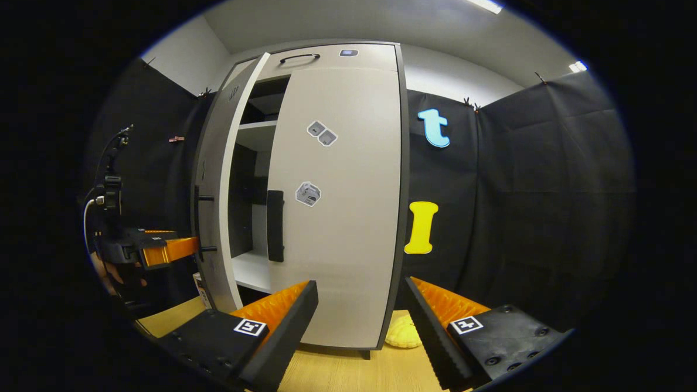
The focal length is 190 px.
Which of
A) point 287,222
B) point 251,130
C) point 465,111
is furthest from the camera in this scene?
point 465,111

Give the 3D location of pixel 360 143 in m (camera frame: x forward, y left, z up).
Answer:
(0.324, -0.021, 0.108)

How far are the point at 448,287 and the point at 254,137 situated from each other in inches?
52.41

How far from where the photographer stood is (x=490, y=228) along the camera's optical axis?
0.809 metres

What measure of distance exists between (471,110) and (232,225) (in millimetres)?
1536

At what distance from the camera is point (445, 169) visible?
948mm

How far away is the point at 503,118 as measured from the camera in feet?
2.370

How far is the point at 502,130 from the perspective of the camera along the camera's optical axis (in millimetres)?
742

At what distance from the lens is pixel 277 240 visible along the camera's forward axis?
30.5 cm

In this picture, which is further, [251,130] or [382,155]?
[251,130]

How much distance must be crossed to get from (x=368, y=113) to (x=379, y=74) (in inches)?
5.31

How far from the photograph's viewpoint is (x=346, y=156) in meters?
0.323

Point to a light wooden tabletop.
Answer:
[344, 374]

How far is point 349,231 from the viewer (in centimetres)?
32.2

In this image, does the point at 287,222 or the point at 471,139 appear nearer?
the point at 287,222

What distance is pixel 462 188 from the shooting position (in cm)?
95.0

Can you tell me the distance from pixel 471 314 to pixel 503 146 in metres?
1.110

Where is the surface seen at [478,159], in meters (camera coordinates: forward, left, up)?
(0.955, -0.815, 0.263)

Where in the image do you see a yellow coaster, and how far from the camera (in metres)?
(403,333), 0.434 metres
